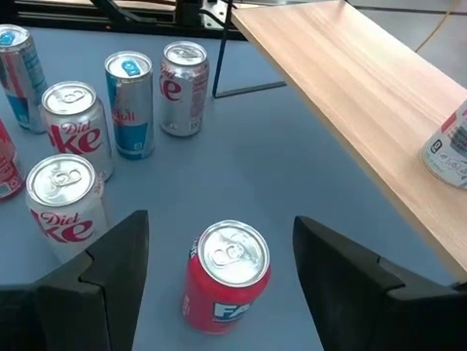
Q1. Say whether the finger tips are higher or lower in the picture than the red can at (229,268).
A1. Higher.

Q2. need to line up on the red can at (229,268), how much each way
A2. 0.01 m to the right; 0.09 m down.

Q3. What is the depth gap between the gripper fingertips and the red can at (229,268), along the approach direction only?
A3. Approximately 0.10 m.

